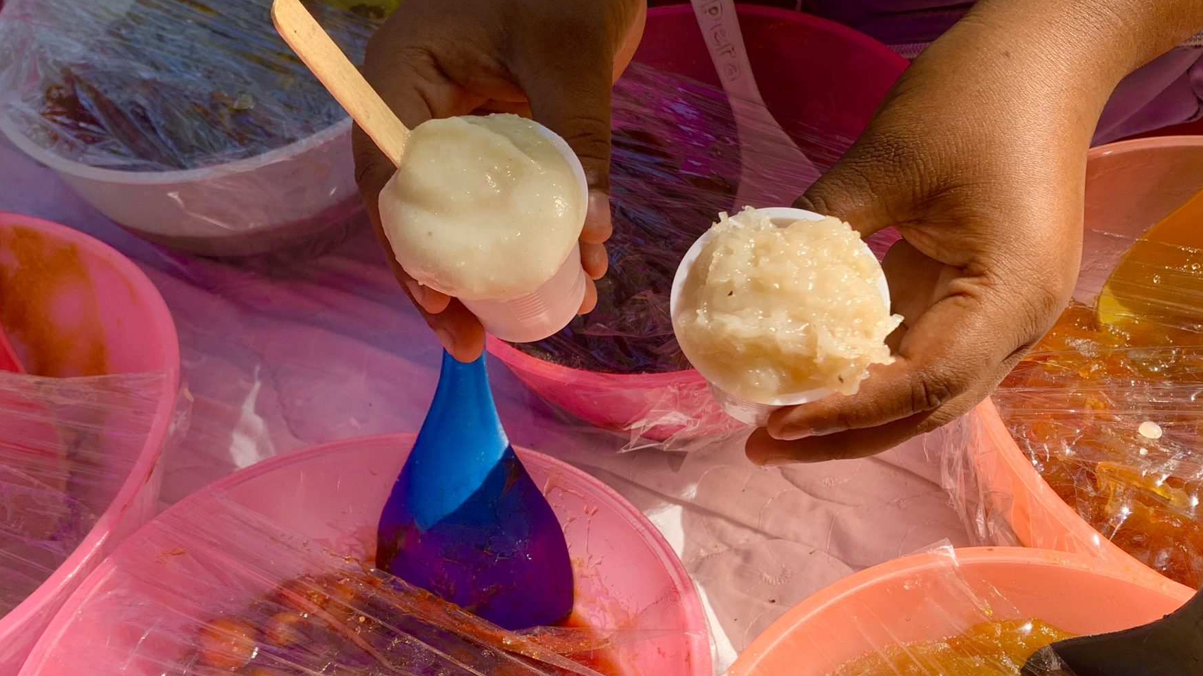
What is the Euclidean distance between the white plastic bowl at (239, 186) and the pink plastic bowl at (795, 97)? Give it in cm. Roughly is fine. 33 cm
